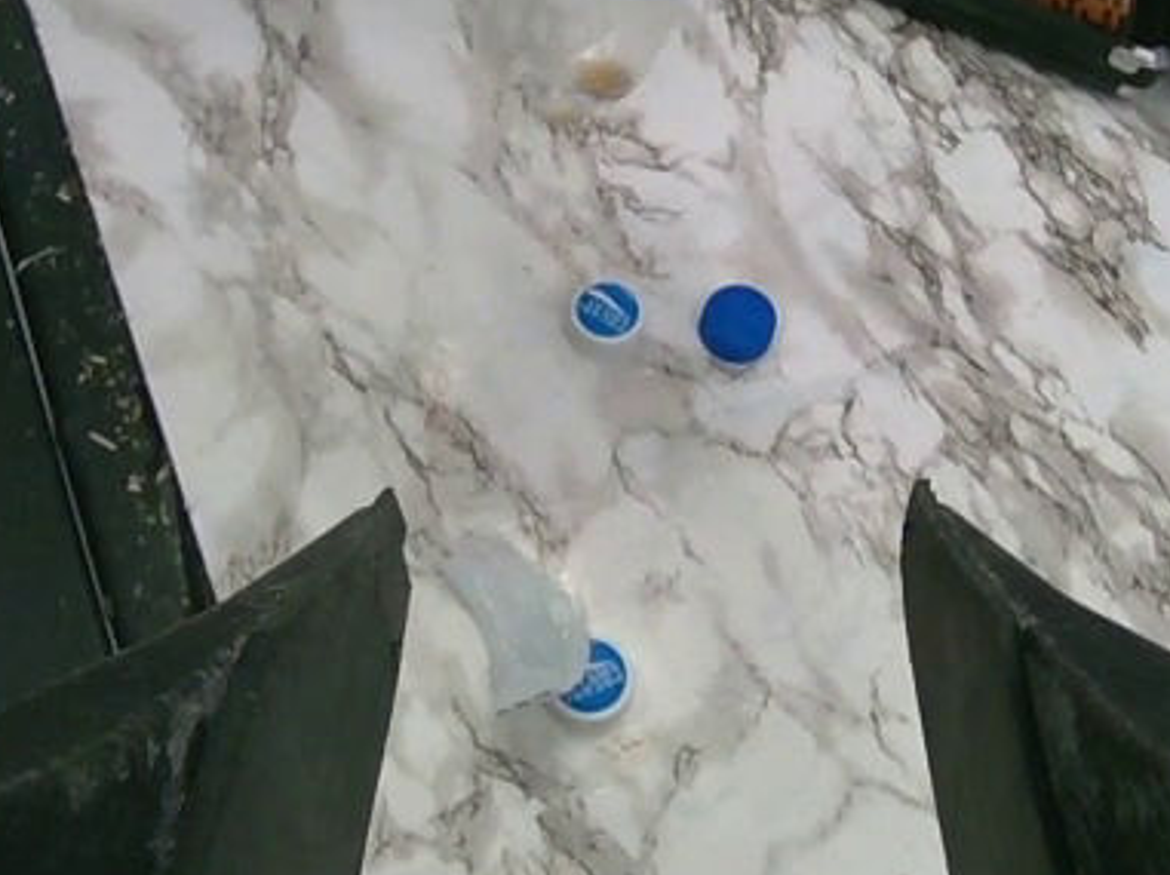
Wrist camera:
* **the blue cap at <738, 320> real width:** 3 cm
